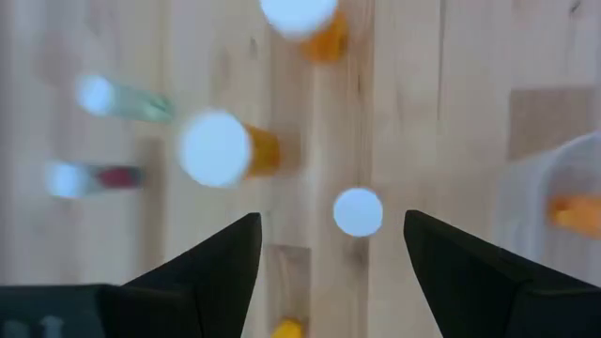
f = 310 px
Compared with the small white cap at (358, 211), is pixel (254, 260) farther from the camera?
No
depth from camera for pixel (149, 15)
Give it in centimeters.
26.6 cm
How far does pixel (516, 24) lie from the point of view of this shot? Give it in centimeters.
19.2 cm
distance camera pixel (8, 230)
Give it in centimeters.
31.6 cm
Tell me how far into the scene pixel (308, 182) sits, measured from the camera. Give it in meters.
0.233 m
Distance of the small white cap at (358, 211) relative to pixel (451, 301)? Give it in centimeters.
8.6 cm
